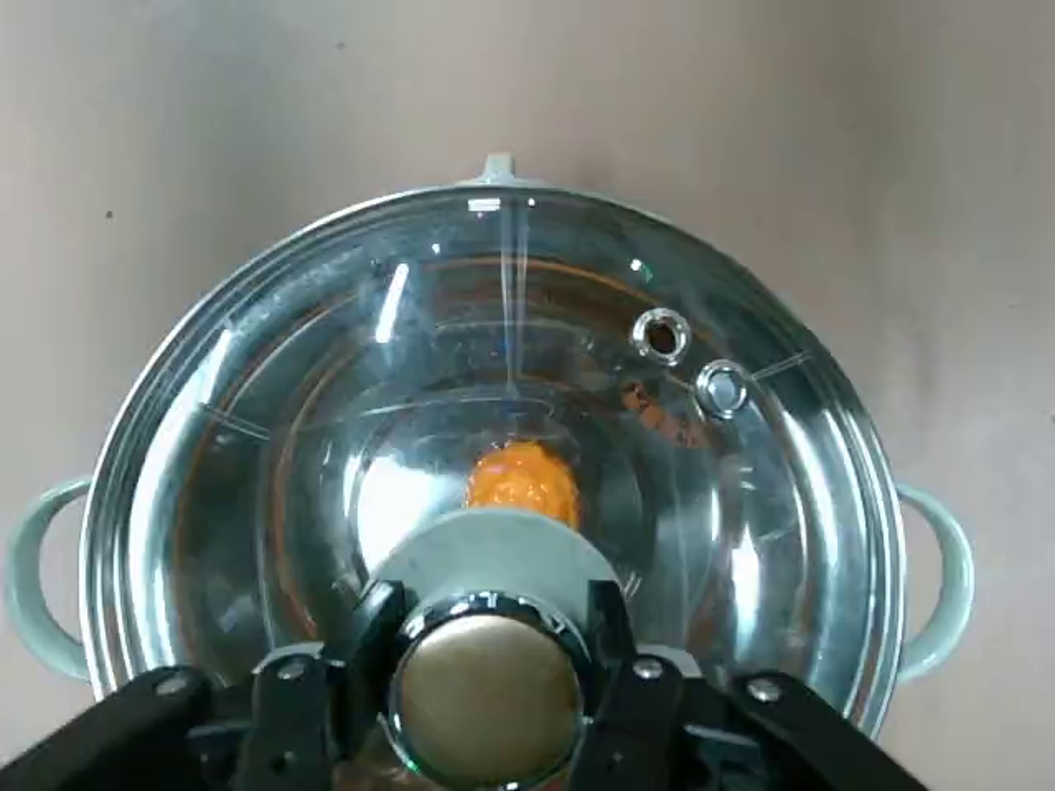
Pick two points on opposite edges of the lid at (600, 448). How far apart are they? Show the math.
Real span ≈ 20.8 cm
Opposite edges: (116, 426), (882, 462)
Span in the image = √((882 − 116)² + (462 − 426)²) = 767 px
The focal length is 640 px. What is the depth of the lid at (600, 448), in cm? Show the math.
Depth = focal length × real span ÷ span in the image = 640 × 20.8 ÷ 767 = 17.4 cm
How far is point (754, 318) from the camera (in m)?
0.176
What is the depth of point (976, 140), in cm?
31.4
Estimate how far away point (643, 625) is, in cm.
20.0
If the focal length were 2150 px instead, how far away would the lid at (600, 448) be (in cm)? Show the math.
Depth = focal length × real span ÷ span in the image = 2150 × 20.8 ÷ 767 = 58.3 cm
